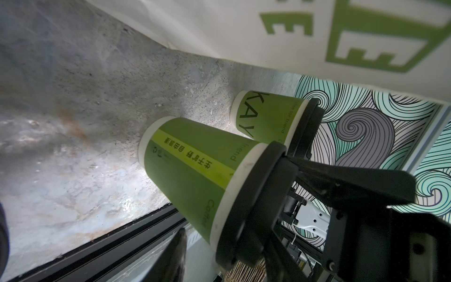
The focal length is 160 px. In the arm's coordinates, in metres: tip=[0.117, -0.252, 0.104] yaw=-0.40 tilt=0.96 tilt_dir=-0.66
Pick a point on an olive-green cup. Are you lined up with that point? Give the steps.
Olive-green cup: pixel (270, 116)
Going straight down, the gripper lands at: (199, 214)
Gap right in the picture ~ 0.163 m
Gap up in the picture ~ -0.014 m (measured parallel to the ground, though from here the point appears above the landing spot)
Picture right, in the arm's axes = (cos(yaw), sin(yaw)) = (cos(-0.40), sin(-0.40)) = (0.921, -0.389)
Picture up, in the arm's axes = (-sin(yaw), cos(yaw)) = (0.389, 0.921)
Move = gap right * picture right + gap up * picture up = 0.163 * (0.921, -0.389) + (-0.014) * (0.389, 0.921) = (0.145, -0.076) m
Target = tip + move = (0.117, -0.252) + (0.145, -0.076) = (0.262, -0.328) m
Distance to move = sqrt(0.145**2 + (-0.076)**2) = 0.164 m
Lined up (within 0.02 m)? 0.164 >= 0.02, so no
